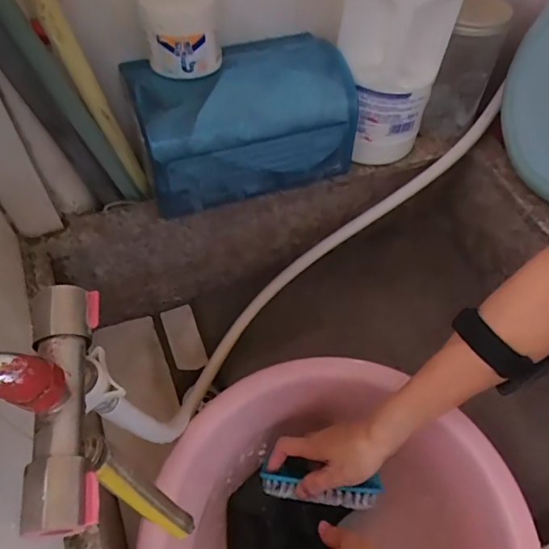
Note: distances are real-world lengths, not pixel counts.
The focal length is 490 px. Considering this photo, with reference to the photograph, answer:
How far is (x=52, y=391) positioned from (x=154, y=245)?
1.205ft

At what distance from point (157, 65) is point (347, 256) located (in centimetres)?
37.0

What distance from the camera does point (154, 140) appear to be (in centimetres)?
46.2

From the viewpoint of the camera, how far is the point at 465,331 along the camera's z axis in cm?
41.3

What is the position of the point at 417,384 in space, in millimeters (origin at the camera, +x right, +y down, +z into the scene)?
(128, 98, 439)

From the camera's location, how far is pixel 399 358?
765 mm

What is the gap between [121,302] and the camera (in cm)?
64.3

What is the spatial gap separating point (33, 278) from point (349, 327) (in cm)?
44.4

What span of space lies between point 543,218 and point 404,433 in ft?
1.02

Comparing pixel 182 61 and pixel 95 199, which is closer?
pixel 182 61

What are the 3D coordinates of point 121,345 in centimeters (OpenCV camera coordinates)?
(-20.1, 9.4, 64.4)

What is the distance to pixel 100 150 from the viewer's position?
482 millimetres

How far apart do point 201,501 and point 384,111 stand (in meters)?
0.46

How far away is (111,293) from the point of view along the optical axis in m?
0.62

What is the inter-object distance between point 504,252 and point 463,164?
132 millimetres

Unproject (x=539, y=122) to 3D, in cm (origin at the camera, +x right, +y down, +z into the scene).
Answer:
(29.5, -17.0, 54.7)

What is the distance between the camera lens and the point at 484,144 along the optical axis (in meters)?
0.62

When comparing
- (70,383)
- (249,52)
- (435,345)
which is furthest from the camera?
(435,345)

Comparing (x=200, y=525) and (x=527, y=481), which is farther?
(x=527, y=481)

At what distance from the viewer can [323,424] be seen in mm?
551

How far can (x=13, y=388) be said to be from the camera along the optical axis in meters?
0.20

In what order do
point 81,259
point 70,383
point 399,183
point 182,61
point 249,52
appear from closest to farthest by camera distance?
point 70,383, point 182,61, point 249,52, point 81,259, point 399,183

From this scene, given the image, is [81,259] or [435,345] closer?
[81,259]
